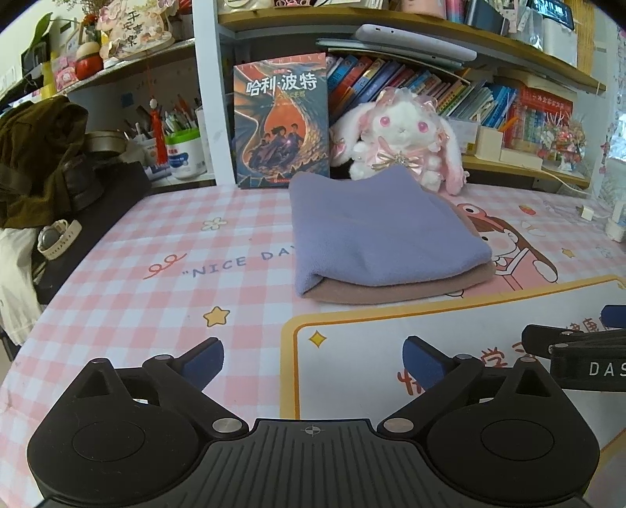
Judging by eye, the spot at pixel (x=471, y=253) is 23.6 cm from the camera.
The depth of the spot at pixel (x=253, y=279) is 30.2 cm.
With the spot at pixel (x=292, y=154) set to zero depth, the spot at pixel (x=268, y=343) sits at -22.3 cm.
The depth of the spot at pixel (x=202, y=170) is 58.2 cm.
